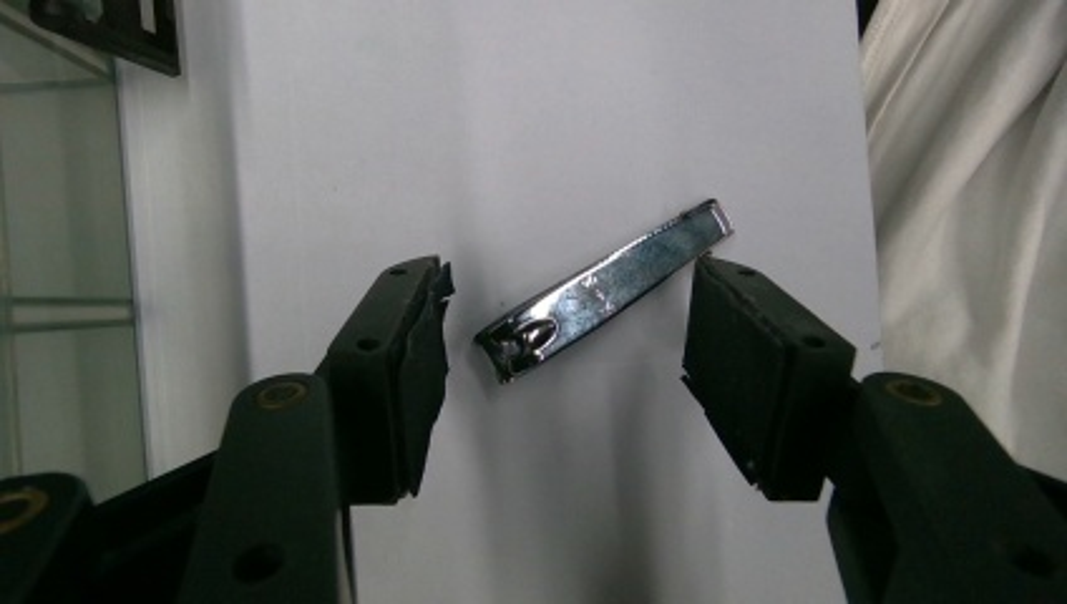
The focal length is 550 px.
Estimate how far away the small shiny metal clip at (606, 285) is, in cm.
11.2
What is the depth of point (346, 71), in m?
0.113
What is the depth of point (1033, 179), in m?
0.162
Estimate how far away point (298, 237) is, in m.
0.113
